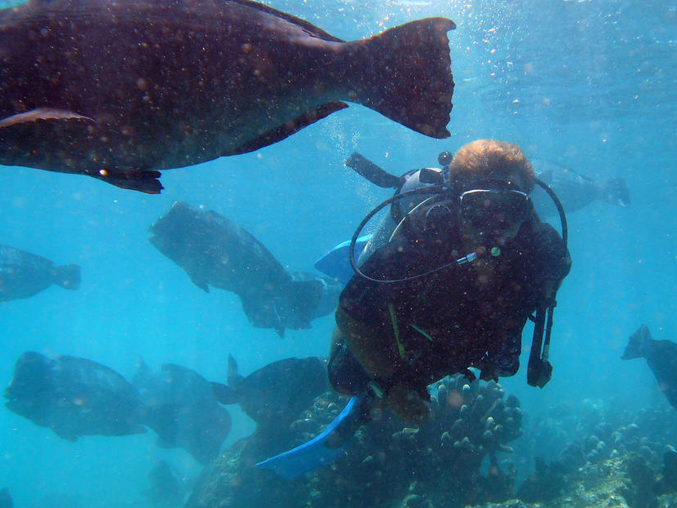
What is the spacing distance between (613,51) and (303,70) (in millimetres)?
19551

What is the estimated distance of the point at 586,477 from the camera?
7.64 m

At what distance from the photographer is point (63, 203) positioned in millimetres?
36301

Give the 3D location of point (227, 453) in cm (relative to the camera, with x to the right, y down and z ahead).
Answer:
(-256, 460, 977)

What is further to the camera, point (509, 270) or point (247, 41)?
point (509, 270)

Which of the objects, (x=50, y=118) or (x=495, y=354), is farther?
(x=495, y=354)

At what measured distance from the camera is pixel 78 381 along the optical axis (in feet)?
35.0

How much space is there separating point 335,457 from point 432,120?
199 inches

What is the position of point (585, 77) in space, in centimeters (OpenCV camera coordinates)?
(1073, -772, 1801)

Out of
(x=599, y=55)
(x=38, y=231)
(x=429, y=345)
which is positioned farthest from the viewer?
(x=38, y=231)

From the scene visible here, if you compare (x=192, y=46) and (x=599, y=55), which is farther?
(x=599, y=55)

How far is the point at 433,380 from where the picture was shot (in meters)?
3.13

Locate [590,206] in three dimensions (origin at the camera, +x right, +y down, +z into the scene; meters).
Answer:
(20.42, -3.89, 34.06)

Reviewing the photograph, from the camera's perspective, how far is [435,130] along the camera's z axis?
1.57 metres

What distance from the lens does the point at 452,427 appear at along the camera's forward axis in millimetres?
6216

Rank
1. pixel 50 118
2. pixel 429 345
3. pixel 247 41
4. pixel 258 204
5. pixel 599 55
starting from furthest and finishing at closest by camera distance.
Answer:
pixel 258 204
pixel 599 55
pixel 429 345
pixel 247 41
pixel 50 118

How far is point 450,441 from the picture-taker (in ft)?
19.5

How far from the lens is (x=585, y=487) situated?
713cm

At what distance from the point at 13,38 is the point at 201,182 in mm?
32570

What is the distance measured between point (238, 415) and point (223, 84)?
27.8m

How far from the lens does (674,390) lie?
870 centimetres

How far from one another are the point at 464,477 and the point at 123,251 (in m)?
60.4

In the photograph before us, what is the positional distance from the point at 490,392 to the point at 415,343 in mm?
4821
